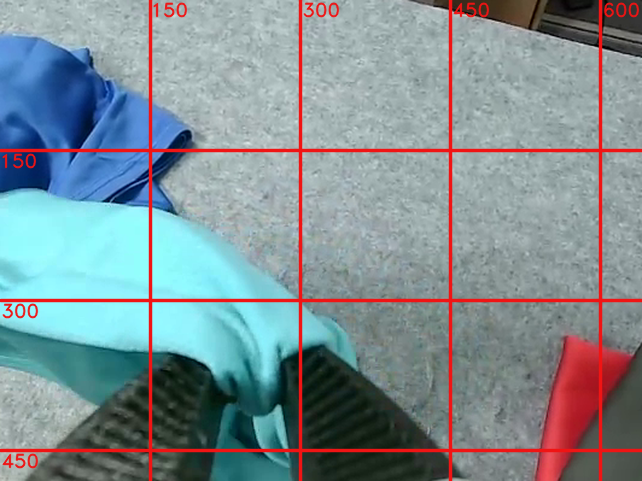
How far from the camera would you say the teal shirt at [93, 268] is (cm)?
Approximately 13.9 centimeters
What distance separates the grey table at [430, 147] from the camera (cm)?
Approximately 40.0 centimeters
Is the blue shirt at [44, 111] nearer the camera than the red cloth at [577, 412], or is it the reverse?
The red cloth
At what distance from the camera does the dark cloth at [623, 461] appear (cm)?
Approximately 29.9 centimeters
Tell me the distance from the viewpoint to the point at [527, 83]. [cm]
Approximately 40.9 centimeters
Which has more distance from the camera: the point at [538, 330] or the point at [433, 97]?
The point at [433, 97]
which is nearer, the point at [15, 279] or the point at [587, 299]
The point at [15, 279]
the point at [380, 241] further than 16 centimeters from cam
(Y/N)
Y
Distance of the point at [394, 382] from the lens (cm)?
Approximately 34.8 centimeters
